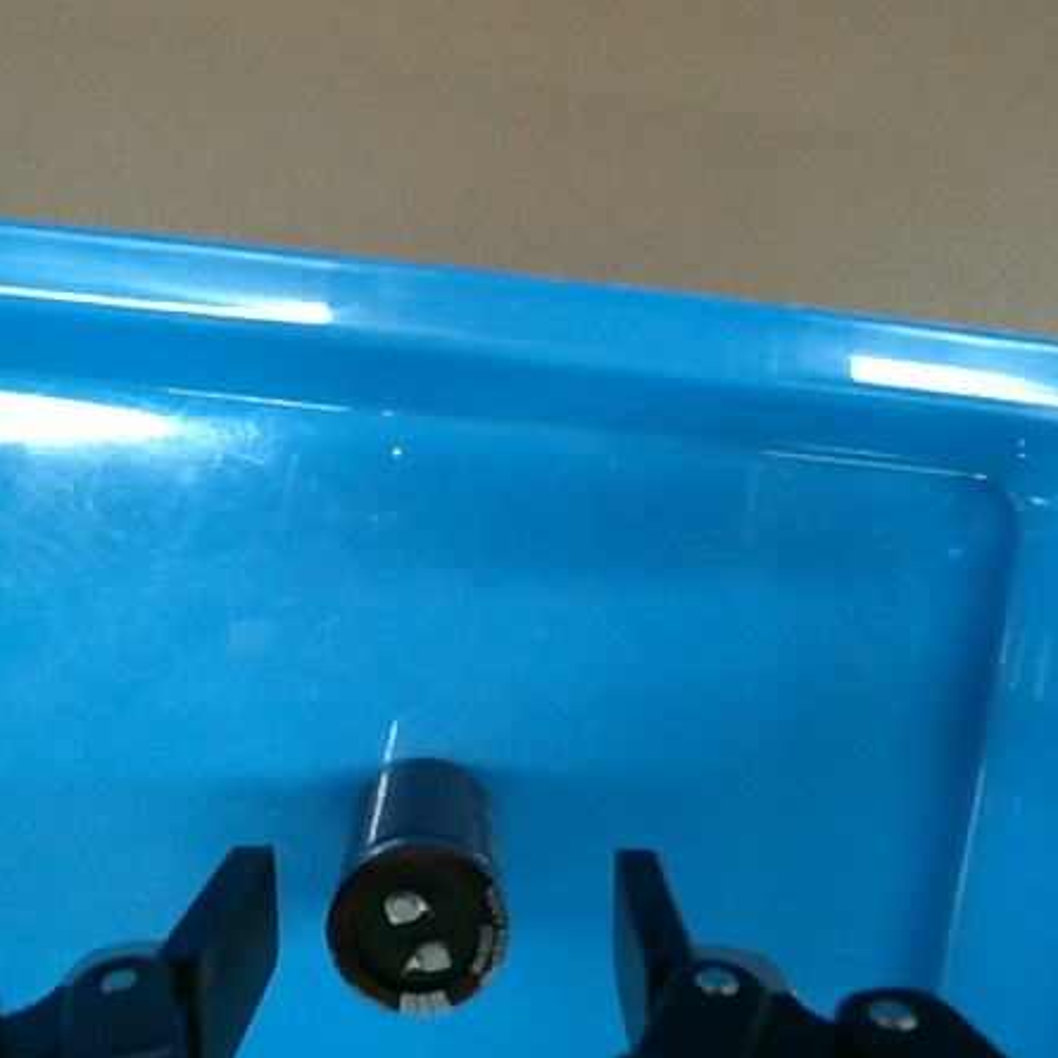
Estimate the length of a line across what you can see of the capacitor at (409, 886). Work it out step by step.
Physical span ≈ 2.7 cm
Edges: (338, 886), (502, 886)
Span in the image = 502 - 338 = 164 px
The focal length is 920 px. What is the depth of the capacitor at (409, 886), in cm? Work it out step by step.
Depth = focal length · physical span / span in the image = 920 · 2.7 / 164 = 15.1 cm
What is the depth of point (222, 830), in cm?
19.6
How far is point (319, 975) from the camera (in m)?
0.202
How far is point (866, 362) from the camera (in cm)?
15.7
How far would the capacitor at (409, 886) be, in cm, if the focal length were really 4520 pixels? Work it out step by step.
Depth = focal length · physical span / span in the image = 4520 · 2.7 / 164 = 74.4 cm
